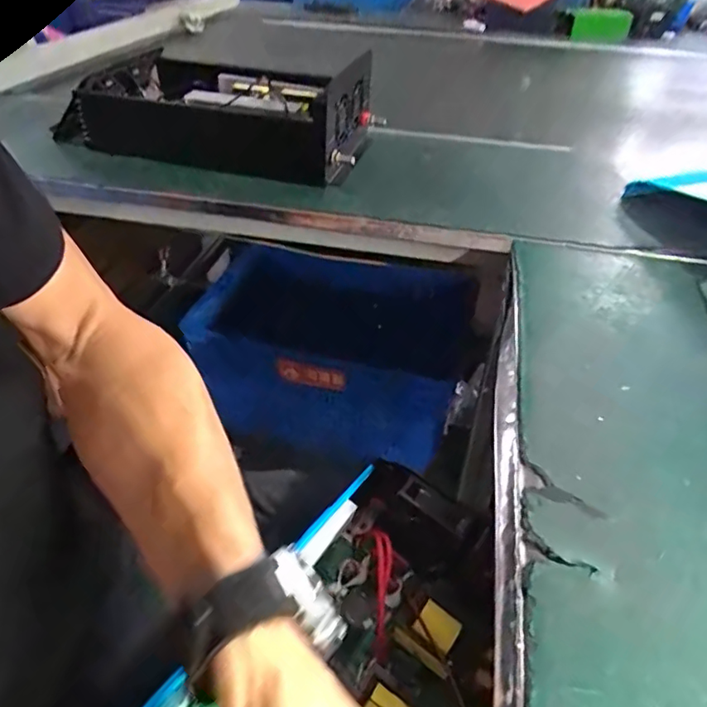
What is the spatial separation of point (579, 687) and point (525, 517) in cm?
8.7

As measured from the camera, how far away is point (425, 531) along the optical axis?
44.3cm

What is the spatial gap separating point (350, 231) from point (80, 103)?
1.223 feet

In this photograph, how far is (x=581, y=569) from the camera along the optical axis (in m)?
0.282

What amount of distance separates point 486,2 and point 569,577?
166.8 cm

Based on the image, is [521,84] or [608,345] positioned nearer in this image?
[608,345]

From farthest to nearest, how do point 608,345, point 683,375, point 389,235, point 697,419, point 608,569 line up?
1. point 389,235
2. point 608,345
3. point 683,375
4. point 697,419
5. point 608,569

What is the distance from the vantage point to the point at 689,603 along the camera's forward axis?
0.273 m

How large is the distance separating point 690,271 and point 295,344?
36.76 inches

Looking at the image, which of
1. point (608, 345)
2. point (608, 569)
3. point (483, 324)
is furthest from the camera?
point (483, 324)

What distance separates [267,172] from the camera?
677mm

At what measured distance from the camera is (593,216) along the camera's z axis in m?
0.672

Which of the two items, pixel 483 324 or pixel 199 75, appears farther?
pixel 483 324

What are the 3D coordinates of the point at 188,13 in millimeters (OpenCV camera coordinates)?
(-392, -806, 1327)

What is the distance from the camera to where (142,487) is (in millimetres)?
291

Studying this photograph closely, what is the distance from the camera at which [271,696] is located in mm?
206

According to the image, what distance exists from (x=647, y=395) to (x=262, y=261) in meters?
1.070

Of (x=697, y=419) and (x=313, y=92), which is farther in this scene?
(x=313, y=92)

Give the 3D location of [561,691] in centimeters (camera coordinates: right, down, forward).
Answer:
(8.9, 14.5, 24.0)

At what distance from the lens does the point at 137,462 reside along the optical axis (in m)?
0.295

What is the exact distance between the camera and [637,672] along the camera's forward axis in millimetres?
248

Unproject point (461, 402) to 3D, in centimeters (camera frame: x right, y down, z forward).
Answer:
(27.9, 12.7, 144.7)

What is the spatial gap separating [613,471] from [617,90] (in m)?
1.061
